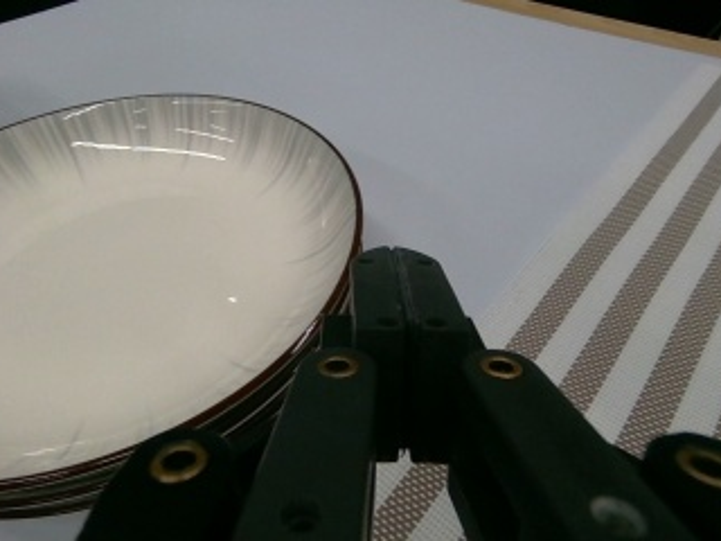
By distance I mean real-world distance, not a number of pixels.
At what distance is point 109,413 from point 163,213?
0.098 meters

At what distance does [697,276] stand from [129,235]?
0.803 feet

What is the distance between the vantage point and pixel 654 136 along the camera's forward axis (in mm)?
280

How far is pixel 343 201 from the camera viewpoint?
0.183 meters

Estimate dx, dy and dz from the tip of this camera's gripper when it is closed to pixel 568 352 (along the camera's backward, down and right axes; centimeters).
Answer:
(-6.9, 2.4, 7.1)

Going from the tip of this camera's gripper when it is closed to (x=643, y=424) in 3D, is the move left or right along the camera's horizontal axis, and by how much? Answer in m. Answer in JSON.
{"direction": "right", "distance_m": 0.087}

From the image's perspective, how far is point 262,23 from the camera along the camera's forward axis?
40.3 centimetres

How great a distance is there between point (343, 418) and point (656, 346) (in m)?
0.167

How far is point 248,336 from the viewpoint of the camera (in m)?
0.176

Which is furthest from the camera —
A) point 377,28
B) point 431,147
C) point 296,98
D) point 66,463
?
point 377,28

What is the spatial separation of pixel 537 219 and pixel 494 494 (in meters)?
0.192

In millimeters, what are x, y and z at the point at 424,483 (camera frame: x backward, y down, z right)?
(-150, 65, 20)

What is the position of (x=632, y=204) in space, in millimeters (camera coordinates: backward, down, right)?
(-239, -32, 131)

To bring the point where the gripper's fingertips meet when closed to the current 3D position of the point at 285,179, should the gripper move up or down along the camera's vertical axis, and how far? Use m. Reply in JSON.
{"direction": "up", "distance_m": 0.046}

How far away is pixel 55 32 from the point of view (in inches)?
15.28

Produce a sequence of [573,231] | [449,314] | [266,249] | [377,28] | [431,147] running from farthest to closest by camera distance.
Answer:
[377,28] > [431,147] > [573,231] > [266,249] > [449,314]

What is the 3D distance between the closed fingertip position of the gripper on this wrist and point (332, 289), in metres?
0.057

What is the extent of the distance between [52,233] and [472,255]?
18.8 centimetres

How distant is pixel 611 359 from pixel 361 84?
9.31 inches

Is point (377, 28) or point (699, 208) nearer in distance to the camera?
point (699, 208)

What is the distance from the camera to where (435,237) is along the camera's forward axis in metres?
0.226

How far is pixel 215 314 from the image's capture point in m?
0.186

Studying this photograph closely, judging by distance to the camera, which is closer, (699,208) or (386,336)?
(386,336)

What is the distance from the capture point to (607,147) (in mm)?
273

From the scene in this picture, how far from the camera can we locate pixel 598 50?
360mm

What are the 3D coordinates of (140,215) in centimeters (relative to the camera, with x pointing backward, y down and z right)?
(-22.4, -2.6, -10.2)

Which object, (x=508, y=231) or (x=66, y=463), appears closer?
(x=66, y=463)
